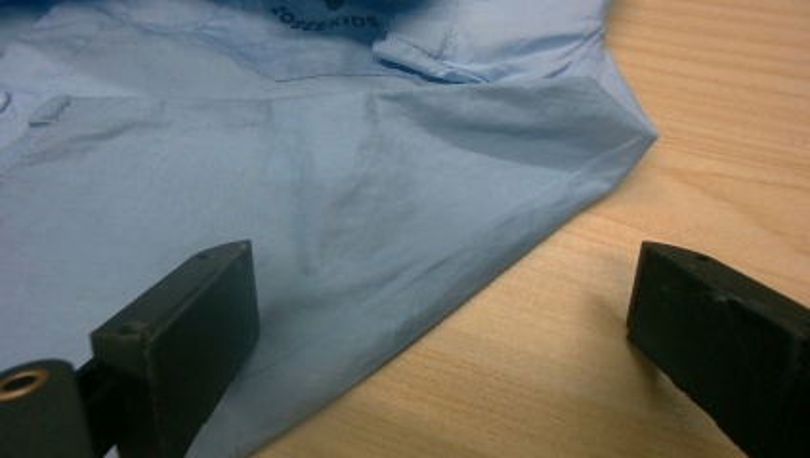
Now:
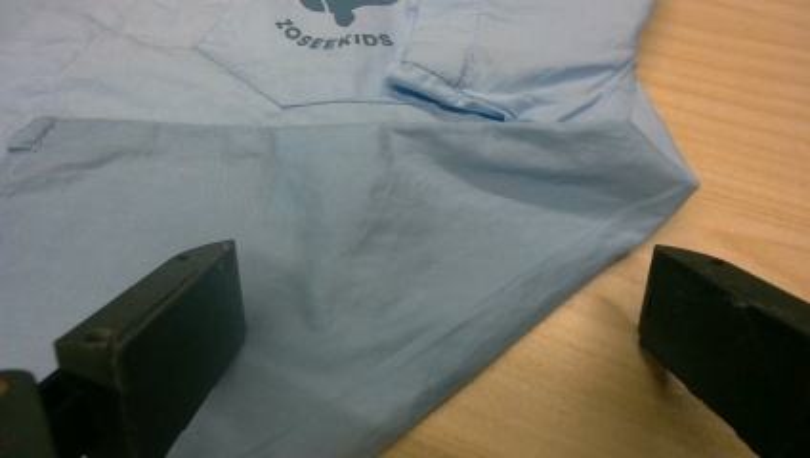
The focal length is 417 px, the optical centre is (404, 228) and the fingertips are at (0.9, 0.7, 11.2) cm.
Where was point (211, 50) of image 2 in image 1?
[212, 35]
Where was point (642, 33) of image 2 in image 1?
[611, 5]
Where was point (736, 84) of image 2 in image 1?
[685, 42]
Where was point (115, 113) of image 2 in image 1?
[125, 91]
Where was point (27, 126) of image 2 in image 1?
[45, 104]
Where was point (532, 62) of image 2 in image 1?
[506, 34]
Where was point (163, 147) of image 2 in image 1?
[169, 120]
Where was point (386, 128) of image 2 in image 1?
[371, 94]
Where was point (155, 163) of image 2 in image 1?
[162, 133]
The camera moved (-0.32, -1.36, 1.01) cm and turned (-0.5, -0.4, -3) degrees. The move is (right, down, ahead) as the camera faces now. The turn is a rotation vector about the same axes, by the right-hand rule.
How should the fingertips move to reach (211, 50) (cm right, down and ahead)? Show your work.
In image 1: (212, 35)
Lens distortion: small
Corrected for the turn = (212, 35) rotated by (0.5, 0.4, 3) degrees = (225, 21)
Disparity in y = 21 - 50 = -29 px
Pixels from centre = 21 - 228 = -207 px
Depth = (focal length × move down - pixels from centre × move ahead) / disparity = (417 × (-1.36) - (-207) × 1.01) / (-29) = (-567.12 - (-209.07)) / (-29) = -358.05 / (-29) = 12.3 cm
Right of the camera = (x - centre x) × depth / focal length = (211 - 404) × 12.3 / 417 = -5.7 cm
Down from the camera = (y - centre y) × depth / focal length = (50 - 228) × 12.3 / 417 = -5.3 cm
Offset = (right, down, depth) - fingertips = (-5.7, -5.3, 12.3) - (0.9, 0.7, 11.2) = (-6.6, -6.0, 1.1) cm
If I closed now, would that point be between the fingertips? no
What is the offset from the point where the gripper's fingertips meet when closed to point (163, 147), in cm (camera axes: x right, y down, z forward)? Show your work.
In image 1: (169, 120)
Lens distortion: small
Corrected for the turn = (169, 120) rotated by (0.5, 0.4, 3) degrees = (178, 104)
Disparity in y = 104 - 147 = -43 px
Pixels from centre = 104 - 228 = -124 px
Depth = (focal length × move down - pixels from centre × move ahead) / disparity = (417 × (-1.36) - (-124) × 1.01) / (-43) = (-567.12 - (-125.24)) / (-43) = -441.88 / (-43) = 10.3 cm
Right of the camera = (x - centre x) × depth / focal length = (163 - 404) × 10.3 / 417 = -6.0 cm
Down from the camera = (y - centre y) × depth / focal length = (147 - 228) × 10.3 / 417 = -2.0 cm
Offset = (right, down, depth) - fingertips = (-6.0, -2.0, 10.3) - (0.9, 0.7, 11.2) = (-6.9, -2.7, -0.9) cm
If I closed now, would that point be between the fingertips? no
